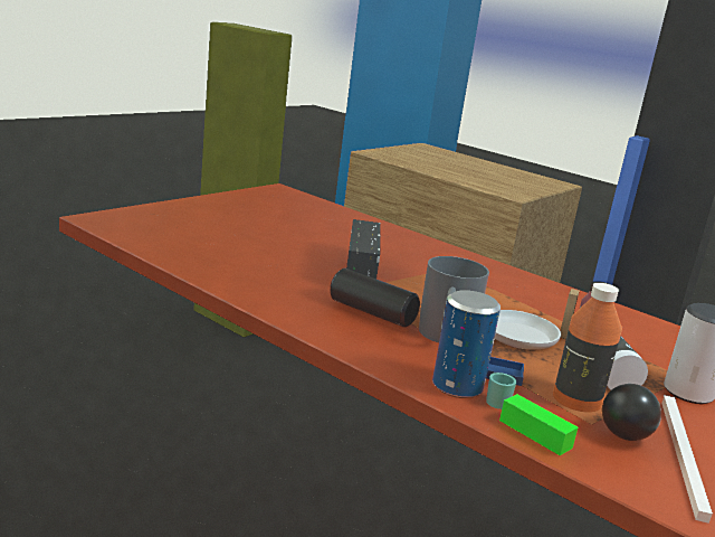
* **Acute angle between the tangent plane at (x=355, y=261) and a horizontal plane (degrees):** 90
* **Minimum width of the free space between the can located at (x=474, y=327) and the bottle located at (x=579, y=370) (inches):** 3.7
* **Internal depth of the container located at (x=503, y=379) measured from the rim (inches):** 1.0
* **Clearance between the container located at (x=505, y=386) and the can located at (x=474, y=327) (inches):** 0.3
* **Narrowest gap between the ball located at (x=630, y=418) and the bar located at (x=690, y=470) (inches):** 1.1
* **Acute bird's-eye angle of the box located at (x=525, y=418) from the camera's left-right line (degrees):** 47
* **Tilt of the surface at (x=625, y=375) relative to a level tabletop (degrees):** 90
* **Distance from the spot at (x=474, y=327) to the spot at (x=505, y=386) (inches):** 3.3
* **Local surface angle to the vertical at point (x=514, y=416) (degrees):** 0
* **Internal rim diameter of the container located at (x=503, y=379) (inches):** 1.0
